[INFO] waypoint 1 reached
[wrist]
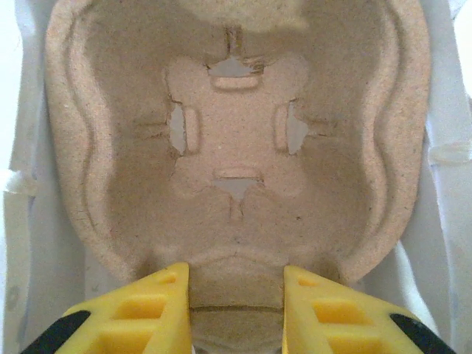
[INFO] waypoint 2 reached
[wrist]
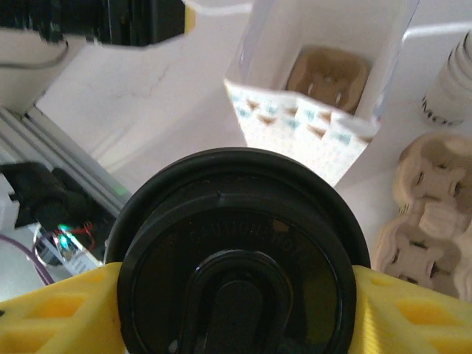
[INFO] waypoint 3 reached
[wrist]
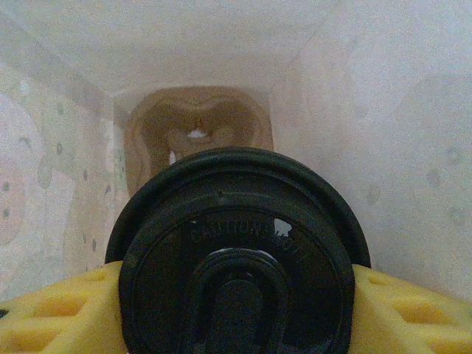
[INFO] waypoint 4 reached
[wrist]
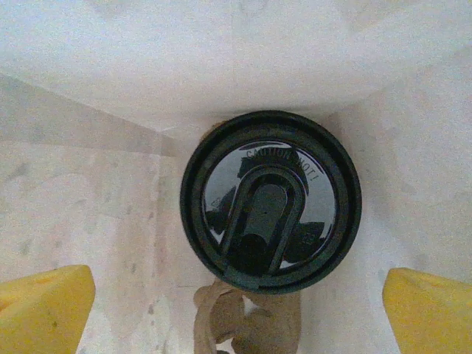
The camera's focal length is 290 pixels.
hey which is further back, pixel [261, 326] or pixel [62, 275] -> pixel [261, 326]
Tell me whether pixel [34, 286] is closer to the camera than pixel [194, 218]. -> Yes.
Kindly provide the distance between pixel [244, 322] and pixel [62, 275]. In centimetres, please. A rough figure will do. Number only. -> 21
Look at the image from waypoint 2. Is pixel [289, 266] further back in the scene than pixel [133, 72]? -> No.
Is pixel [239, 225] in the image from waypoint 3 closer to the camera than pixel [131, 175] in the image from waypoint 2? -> Yes.
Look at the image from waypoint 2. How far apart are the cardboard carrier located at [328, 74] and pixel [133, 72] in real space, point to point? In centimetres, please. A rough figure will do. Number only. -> 36
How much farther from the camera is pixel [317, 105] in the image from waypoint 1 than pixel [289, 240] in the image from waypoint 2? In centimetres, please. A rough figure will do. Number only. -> 3
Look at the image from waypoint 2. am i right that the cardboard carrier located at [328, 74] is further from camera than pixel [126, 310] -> Yes.
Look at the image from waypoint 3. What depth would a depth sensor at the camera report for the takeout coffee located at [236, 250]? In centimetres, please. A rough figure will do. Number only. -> 7
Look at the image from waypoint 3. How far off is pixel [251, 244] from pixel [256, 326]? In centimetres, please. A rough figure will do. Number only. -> 2
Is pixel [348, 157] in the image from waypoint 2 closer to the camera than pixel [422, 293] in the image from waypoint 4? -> No.
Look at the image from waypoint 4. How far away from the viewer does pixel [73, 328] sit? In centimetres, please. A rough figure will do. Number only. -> 8
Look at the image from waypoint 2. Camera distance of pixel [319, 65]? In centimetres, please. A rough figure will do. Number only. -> 46
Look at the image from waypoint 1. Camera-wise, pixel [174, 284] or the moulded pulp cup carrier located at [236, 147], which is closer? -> pixel [174, 284]
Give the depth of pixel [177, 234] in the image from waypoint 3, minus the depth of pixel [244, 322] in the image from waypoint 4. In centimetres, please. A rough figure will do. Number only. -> -19
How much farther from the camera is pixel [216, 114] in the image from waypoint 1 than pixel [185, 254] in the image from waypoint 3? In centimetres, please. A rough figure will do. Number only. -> 4
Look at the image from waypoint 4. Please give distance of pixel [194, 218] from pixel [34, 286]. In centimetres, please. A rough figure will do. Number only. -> 7
